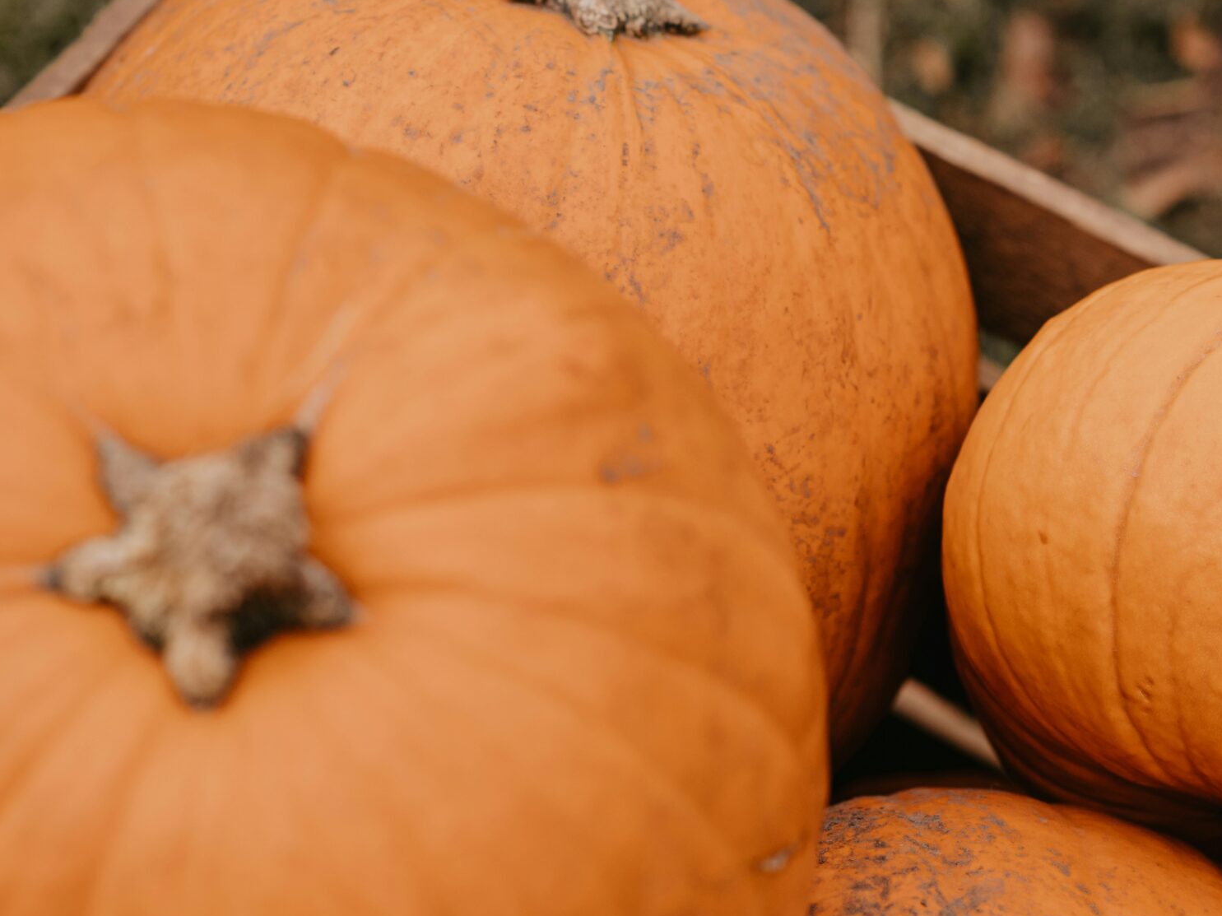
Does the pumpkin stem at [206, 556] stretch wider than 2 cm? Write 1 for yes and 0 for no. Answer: 1
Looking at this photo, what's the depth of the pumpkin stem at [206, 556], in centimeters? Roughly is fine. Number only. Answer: 38
